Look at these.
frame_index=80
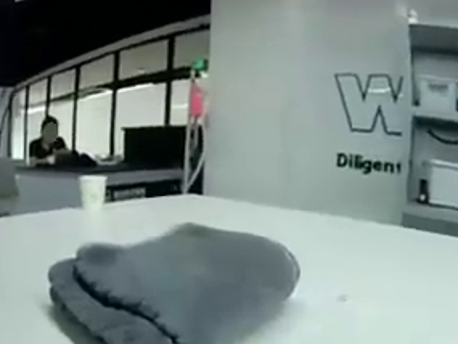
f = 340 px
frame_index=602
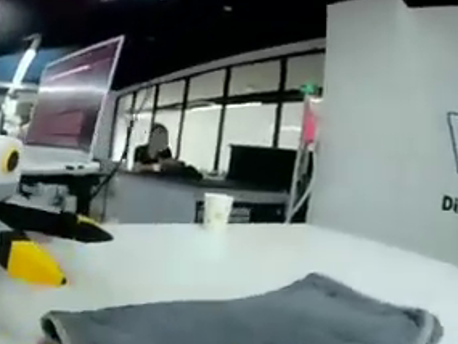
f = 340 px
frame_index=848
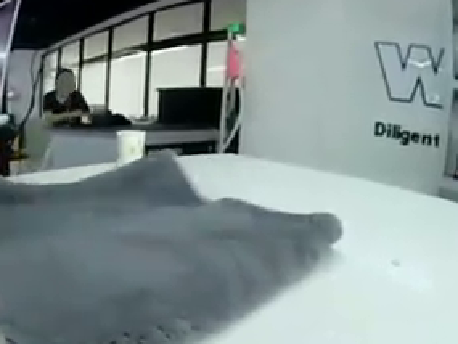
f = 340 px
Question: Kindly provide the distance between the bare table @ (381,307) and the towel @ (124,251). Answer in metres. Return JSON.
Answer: {"estimate_m": 0.21}

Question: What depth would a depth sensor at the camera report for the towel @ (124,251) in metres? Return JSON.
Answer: {"estimate_m": 0.25}

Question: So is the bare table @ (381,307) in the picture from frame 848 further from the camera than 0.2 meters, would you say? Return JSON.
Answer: {"estimate": true}

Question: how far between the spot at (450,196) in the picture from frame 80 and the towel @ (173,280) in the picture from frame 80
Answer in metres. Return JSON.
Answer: {"estimate_m": 2.12}

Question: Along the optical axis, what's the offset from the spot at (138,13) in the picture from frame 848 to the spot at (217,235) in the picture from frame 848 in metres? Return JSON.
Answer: {"estimate_m": -4.27}

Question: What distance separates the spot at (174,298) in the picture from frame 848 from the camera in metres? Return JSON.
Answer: {"estimate_m": 0.20}

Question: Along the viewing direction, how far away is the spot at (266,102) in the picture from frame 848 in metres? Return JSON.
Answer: {"estimate_m": 2.87}

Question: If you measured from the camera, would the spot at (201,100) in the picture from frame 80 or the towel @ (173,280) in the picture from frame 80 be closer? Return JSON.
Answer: {"estimate": "towel @ (173,280) in the picture from frame 80"}

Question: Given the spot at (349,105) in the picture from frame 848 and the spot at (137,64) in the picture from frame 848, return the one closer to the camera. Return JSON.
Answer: {"estimate": "spot at (349,105) in the picture from frame 848"}

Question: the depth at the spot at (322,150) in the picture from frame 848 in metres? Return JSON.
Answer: {"estimate_m": 2.69}

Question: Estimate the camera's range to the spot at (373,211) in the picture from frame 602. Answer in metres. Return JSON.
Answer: {"estimate_m": 2.57}

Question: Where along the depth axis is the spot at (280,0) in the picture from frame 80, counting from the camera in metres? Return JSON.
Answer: {"estimate_m": 2.67}

